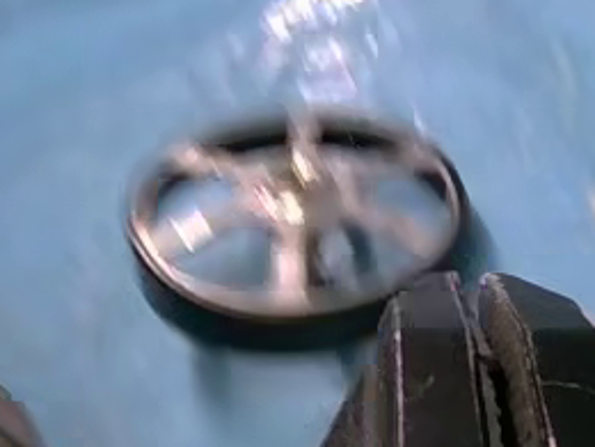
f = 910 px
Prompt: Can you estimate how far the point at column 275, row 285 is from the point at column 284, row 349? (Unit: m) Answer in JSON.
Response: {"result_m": 0.015}

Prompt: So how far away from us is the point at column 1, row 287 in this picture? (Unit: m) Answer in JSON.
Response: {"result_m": 0.299}

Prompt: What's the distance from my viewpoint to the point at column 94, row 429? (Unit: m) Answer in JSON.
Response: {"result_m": 0.232}

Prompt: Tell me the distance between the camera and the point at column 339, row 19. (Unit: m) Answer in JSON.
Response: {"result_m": 0.366}

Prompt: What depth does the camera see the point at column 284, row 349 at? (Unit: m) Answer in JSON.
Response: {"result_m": 0.208}

